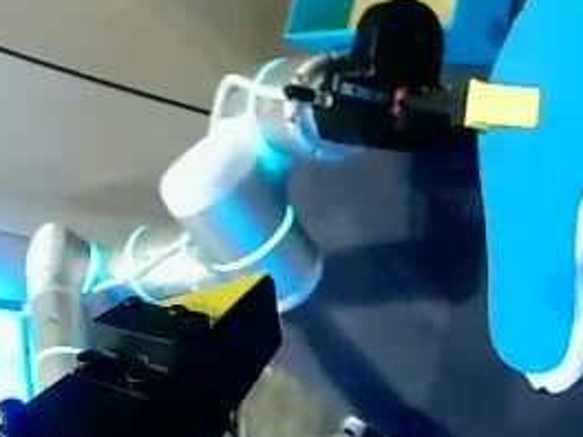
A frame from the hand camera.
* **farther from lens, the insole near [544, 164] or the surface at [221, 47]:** The surface at [221, 47]
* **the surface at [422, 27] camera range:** 30 centimetres
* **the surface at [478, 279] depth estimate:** 62 centimetres
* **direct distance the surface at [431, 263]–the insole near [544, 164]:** 48 centimetres
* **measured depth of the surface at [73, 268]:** 59 centimetres
